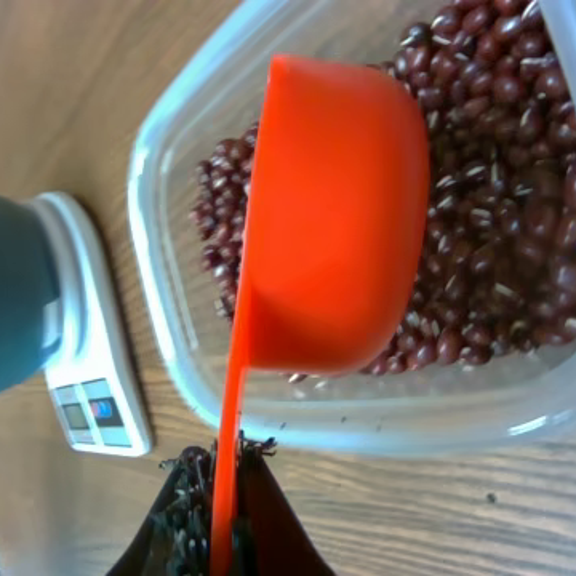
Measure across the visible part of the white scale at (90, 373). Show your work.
Actual span ≈ 21.2 cm
Opposite edges: (44, 195), (110, 454)
Apparent span = √((110 - 44)² + (454 - 195)²) = 267 px
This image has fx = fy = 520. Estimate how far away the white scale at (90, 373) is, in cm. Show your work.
Depth = focal length × actual span / apparent span = 520 × 21.2 / 267 = 41.3 cm
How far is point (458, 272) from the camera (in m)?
0.136
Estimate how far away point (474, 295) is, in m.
0.132
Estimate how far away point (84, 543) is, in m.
0.555
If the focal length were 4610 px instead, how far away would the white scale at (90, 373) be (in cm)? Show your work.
Depth = focal length × actual span / apparent span = 4610 × 21.2 / 267 = 366.0 cm
